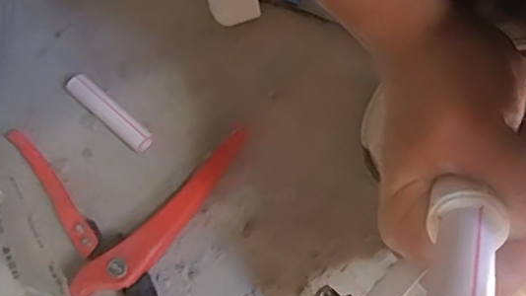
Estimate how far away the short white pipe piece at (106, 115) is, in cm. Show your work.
Opposite edges: (69, 77), (148, 147)
Actual size ≈ 9.2 cm
Size in pixels = √((148 - 69)² + (147 - 77)²) = 106 px
Focal length ≈ 610 px
Distance = focal length · actual size / size in pixels = 610 · 9.2 / 106 = 52.9 cm
